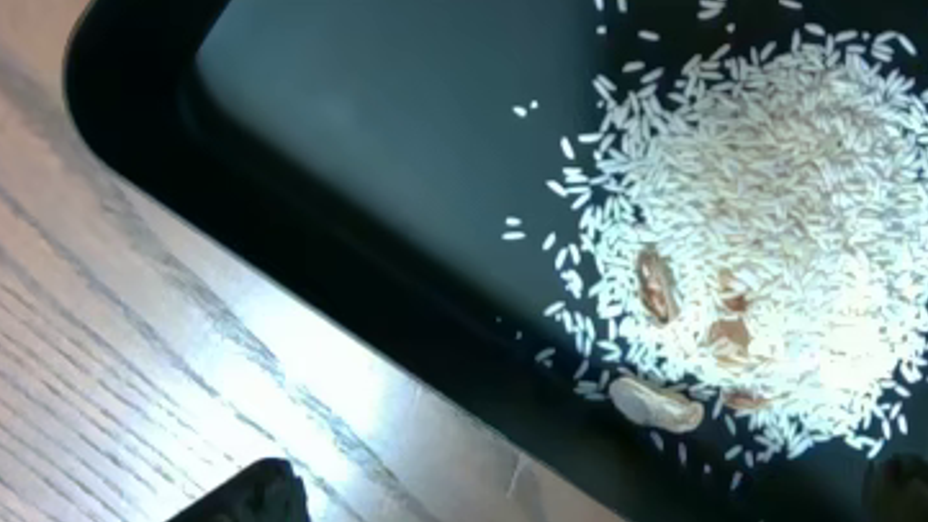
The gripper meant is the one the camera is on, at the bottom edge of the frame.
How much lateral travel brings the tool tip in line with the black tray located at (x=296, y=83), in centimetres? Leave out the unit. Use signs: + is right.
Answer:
-7.7
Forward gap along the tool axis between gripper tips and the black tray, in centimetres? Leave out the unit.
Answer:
15.0
